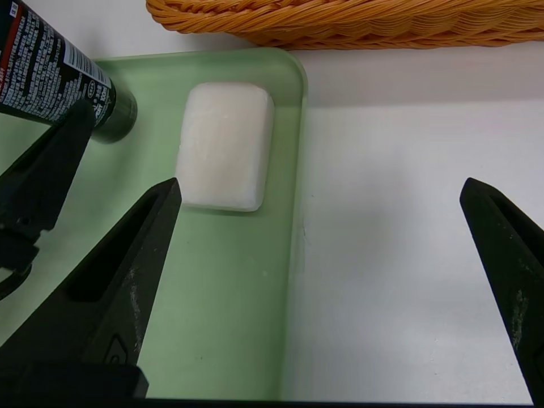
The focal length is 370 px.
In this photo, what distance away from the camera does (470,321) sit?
21.1 centimetres

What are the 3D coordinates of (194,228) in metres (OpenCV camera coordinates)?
(-0.055, 0.017, 0.269)

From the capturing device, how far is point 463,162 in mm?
235

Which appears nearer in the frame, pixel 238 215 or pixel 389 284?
pixel 389 284

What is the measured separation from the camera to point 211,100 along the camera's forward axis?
24.9 centimetres

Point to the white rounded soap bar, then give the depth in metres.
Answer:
(224, 144), 0.241 metres

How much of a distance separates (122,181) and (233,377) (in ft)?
0.556

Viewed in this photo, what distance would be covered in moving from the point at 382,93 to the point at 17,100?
0.229m

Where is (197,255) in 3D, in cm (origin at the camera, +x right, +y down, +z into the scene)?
(-5.2, 3.6, 26.3)

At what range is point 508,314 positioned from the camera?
0.094 m

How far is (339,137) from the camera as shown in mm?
260

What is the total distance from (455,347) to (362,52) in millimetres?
210

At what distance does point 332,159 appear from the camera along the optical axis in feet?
0.842

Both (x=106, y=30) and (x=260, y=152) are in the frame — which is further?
(x=106, y=30)

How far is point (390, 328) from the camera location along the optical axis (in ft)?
0.726

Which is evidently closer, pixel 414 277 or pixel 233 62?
pixel 414 277

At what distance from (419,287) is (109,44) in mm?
328

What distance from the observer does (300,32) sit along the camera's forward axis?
0.245m
